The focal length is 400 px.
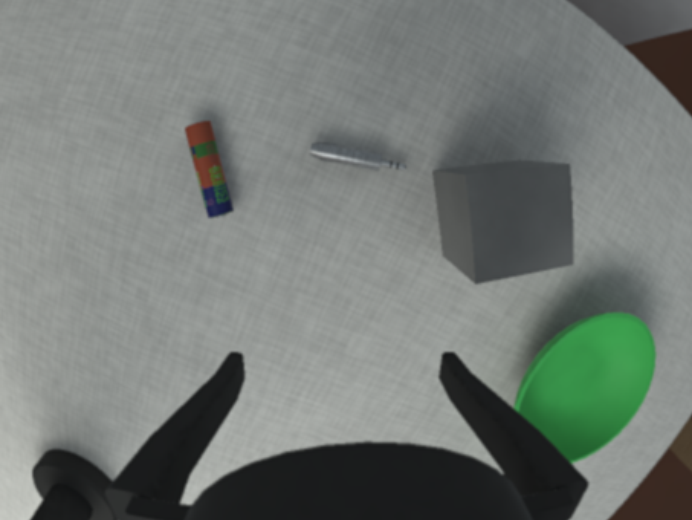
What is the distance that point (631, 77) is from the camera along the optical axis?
0.20m

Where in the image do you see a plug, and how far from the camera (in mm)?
[352, 156], 196 mm

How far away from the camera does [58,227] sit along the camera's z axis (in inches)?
7.99

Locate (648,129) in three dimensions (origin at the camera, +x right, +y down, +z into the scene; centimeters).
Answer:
(20.7, -9.3, 20.7)

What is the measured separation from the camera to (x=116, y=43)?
17.9 cm

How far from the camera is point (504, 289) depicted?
0.23m

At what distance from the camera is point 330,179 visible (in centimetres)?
20.8

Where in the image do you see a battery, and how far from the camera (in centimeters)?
(208, 169), 18.9 centimeters

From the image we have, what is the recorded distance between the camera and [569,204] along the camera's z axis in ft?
0.54

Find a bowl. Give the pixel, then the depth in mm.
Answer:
(588, 383), 249 mm

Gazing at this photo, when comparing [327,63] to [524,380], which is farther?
[524,380]

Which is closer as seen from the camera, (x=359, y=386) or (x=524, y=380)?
(x=524, y=380)

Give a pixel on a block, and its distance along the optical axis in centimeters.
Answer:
[506,217], 16.4 centimeters

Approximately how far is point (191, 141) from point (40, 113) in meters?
0.12

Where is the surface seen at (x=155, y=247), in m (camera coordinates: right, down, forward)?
(-0.110, -0.009, 0.211)

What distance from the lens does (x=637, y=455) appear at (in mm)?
284

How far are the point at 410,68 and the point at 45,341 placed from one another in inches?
11.68

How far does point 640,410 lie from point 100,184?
451 millimetres

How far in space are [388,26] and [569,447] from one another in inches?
12.02

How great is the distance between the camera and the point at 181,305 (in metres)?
0.22

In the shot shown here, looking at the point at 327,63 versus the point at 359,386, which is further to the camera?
the point at 359,386
